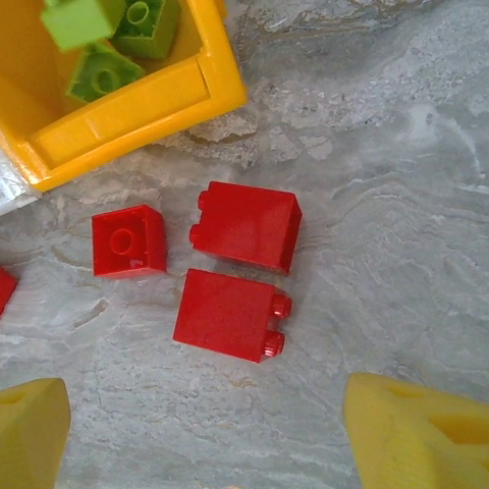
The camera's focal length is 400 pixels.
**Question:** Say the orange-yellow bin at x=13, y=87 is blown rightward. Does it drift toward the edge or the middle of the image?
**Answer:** the middle

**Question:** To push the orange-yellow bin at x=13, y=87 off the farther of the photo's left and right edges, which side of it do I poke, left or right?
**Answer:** left

